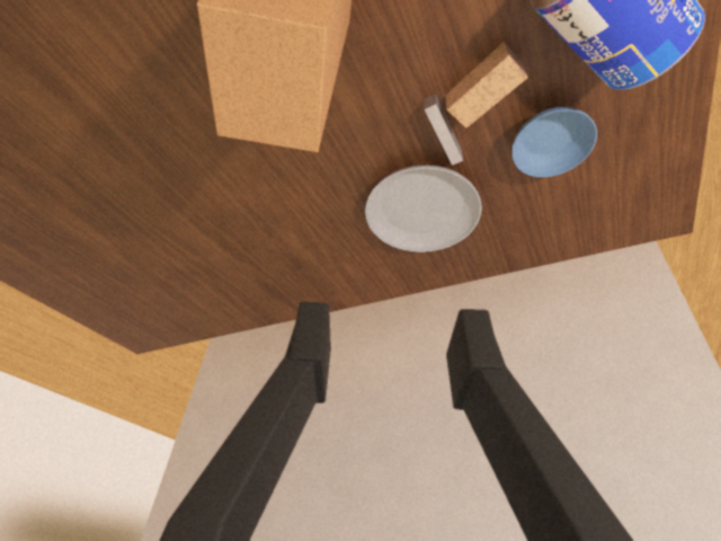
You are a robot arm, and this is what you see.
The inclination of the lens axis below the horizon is 38°.
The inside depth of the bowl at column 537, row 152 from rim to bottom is 0.8 in.
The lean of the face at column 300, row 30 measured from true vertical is 89°.
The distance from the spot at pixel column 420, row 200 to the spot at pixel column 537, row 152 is 5.7 in.
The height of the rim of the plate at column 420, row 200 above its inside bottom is 0.7 in.
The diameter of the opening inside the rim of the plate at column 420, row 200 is 5.6 in.
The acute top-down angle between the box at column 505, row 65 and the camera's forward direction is 36°.
